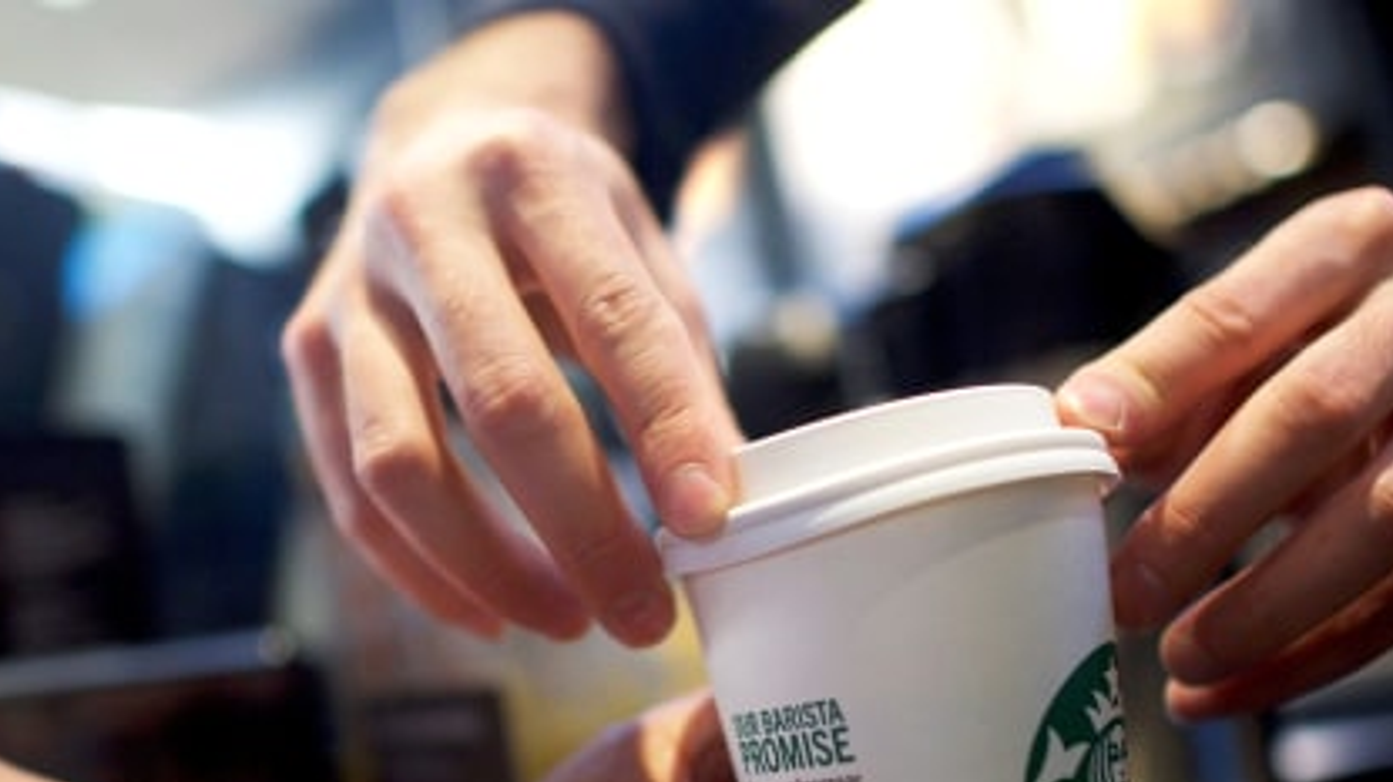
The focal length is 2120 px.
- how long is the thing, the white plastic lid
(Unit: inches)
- Around 3.5 inches, longest side.
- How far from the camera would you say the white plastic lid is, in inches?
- Somewhere near 16.2 inches.
